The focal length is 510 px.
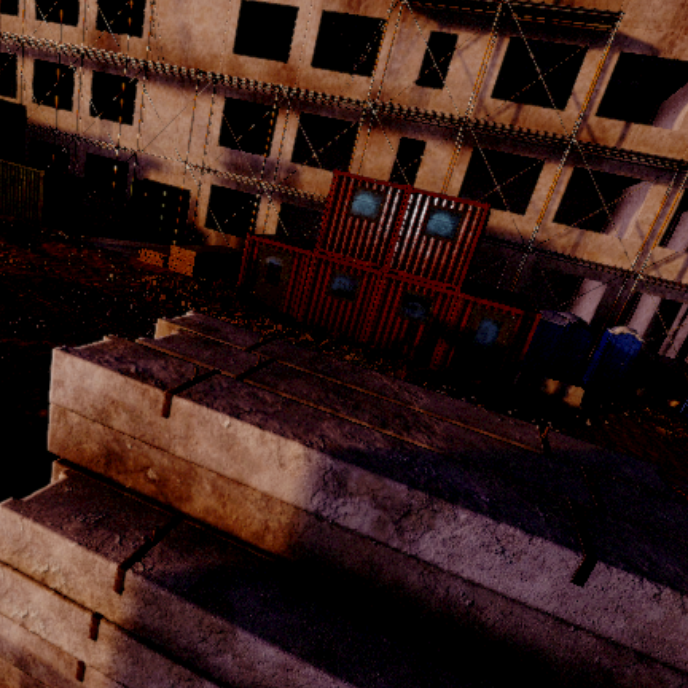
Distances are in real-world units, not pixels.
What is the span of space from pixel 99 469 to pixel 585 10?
23.4 meters

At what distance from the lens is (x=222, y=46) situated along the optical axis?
992 inches

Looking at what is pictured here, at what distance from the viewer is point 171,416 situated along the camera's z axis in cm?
290

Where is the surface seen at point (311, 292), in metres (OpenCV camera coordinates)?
(-1.21, -1.71, 17.80)

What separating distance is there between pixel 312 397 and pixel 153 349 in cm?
119

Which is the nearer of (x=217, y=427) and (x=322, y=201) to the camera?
(x=217, y=427)

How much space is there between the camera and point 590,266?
22.8m

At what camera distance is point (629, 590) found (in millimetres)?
2424

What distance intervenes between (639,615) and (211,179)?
27191mm

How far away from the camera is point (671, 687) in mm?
2469

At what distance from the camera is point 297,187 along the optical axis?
25453 millimetres

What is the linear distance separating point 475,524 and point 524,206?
30.7m

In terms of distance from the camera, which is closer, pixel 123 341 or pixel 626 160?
pixel 123 341

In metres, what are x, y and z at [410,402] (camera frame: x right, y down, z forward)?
(0.48, 0.46, 3.91)

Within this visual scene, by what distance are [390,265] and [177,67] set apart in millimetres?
15937

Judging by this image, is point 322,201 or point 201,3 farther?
point 201,3

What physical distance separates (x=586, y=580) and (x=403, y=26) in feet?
82.6

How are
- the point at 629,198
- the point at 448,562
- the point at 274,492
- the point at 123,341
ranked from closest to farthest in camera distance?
the point at 448,562 → the point at 274,492 → the point at 123,341 → the point at 629,198

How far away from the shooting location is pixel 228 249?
2378 centimetres

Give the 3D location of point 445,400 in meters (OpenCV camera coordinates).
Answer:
(0.79, 0.47, 4.18)

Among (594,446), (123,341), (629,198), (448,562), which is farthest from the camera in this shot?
(629,198)

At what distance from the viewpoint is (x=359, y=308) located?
57.4 ft

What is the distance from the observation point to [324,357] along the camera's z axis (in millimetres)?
4442
